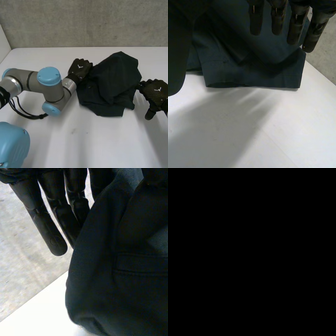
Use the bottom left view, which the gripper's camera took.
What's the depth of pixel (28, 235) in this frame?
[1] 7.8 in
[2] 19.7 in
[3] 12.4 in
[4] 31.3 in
[2] 19.7 in
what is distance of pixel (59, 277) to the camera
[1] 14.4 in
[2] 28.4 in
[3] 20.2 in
[3] 20.2 in
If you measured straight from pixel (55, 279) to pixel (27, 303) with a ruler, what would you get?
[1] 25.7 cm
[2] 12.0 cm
[2] 12.0 cm
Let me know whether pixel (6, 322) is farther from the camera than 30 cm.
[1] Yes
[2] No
[1] Yes
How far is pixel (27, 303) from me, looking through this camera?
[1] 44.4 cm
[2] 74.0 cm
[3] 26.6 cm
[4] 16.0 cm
[1] 44.4 cm
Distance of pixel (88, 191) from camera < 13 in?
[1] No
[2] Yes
[1] No
